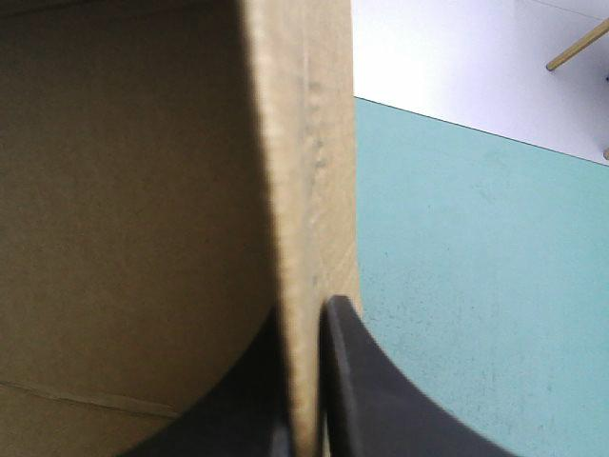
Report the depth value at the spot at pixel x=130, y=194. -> 15.2 centimetres
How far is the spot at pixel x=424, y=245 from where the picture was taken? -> 53.0 centimetres
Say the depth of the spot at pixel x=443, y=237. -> 54.0 centimetres
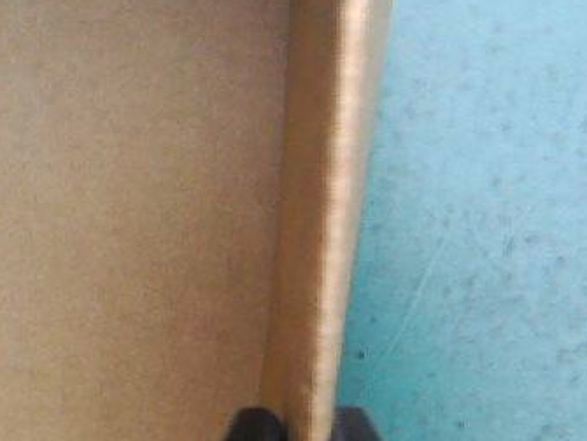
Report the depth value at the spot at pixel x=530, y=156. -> 21.5 centimetres
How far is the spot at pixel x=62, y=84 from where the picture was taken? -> 18.5 centimetres
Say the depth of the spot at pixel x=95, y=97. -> 18.5 centimetres
